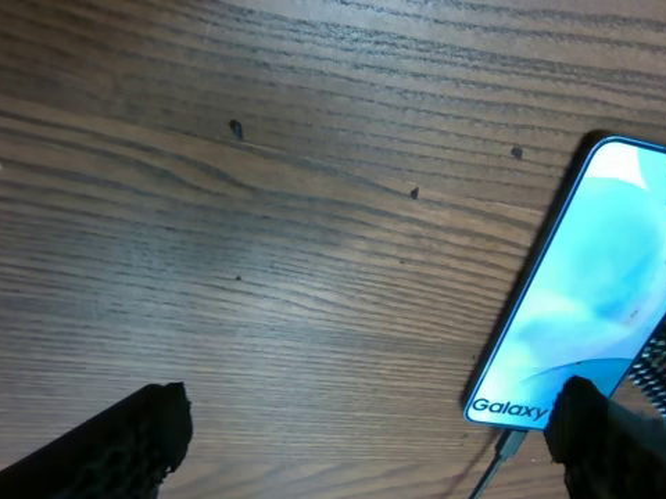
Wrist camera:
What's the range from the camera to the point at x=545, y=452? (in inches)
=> 11.2 inches
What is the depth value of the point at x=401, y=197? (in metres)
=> 0.171 metres
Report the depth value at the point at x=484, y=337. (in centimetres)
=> 21.8 centimetres
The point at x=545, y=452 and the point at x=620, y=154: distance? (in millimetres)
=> 205 millimetres
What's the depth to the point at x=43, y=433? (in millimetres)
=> 197 millimetres
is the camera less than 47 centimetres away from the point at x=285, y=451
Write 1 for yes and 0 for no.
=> 1
